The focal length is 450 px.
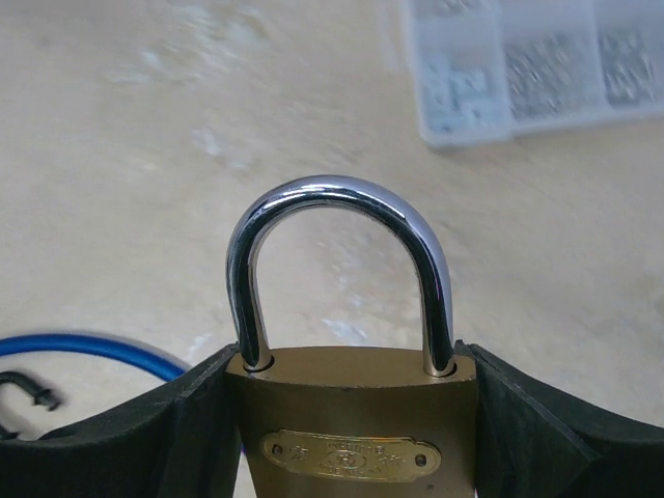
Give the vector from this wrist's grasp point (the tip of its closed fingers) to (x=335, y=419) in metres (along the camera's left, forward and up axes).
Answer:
(0.007, -0.037, -0.004)

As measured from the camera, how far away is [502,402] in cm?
10.7

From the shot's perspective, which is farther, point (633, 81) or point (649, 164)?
point (649, 164)

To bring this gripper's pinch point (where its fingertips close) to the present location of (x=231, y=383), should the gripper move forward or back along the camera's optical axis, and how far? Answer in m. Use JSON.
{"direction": "back", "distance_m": 0.025}

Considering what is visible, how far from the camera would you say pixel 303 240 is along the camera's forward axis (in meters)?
0.297

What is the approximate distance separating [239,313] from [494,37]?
0.729ft

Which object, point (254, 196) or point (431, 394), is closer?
point (431, 394)

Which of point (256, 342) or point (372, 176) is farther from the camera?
point (372, 176)

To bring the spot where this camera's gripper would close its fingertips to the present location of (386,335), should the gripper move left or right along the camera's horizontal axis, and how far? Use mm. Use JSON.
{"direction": "right", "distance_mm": 28}

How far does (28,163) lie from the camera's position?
327mm

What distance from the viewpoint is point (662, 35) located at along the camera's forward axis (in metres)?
0.234

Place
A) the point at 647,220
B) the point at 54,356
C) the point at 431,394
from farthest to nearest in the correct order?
the point at 54,356, the point at 647,220, the point at 431,394

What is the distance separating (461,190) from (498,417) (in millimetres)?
196

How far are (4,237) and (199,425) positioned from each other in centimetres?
30.1

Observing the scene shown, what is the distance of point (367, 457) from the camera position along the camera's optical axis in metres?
0.110

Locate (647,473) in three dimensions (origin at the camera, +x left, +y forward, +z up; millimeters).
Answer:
(-40, 54, -29)

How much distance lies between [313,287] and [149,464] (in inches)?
8.45

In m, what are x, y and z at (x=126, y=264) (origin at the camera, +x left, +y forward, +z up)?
(0.139, 0.314, -0.010)

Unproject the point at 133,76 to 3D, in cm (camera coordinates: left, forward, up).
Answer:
(13.6, 31.9, 11.9)

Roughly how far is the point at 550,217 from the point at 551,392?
205mm

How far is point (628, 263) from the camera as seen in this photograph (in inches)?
10.49

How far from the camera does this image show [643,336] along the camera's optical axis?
264 mm

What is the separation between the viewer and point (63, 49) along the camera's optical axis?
327 mm

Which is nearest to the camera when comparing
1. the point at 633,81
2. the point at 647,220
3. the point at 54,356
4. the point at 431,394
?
the point at 431,394

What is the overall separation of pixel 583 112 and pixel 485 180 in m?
0.067

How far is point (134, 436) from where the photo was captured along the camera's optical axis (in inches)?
3.05

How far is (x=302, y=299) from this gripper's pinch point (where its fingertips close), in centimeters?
15.2
